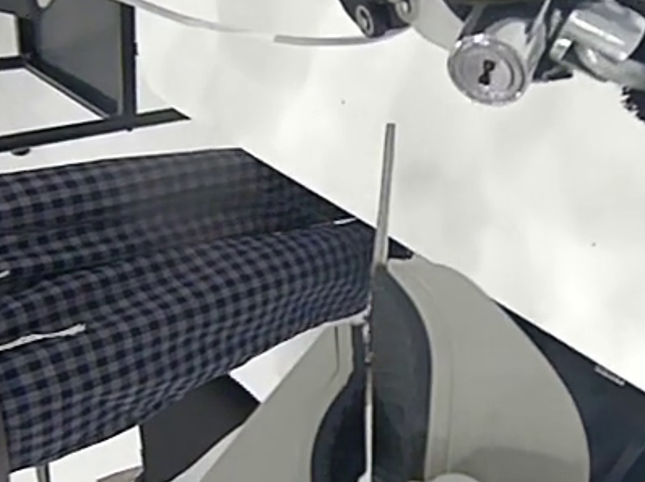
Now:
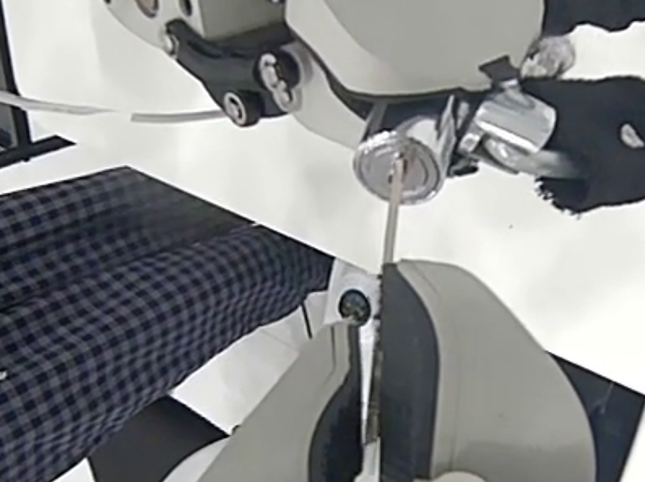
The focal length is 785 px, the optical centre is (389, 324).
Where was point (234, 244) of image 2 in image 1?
[314, 238]
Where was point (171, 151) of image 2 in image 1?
[275, 131]
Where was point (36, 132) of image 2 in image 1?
[144, 103]
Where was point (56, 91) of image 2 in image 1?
[172, 68]
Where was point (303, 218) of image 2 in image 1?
[392, 209]
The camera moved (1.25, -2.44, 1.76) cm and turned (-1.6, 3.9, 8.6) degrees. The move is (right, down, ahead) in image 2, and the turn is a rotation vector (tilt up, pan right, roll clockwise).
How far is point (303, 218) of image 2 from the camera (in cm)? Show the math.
Match in image 1: (392, 209)
Lens distortion: small
With the camera's turn undone = (392, 209) rotated by (1.6, -3.9, -8.6) degrees = (320, 191)
Disparity in y = 191 - 218 = -27 px
Pixels from centre = 191 - 324 = -133 px
Depth = (focal length × move down - pixels from centre × move ahead) / disparity = (785 × (-2.44) - (-133) × 1.76) / (-27) = (-1915.4 - (-234.08)) / (-27) = -1681.32 / (-27) = 62.3 cm
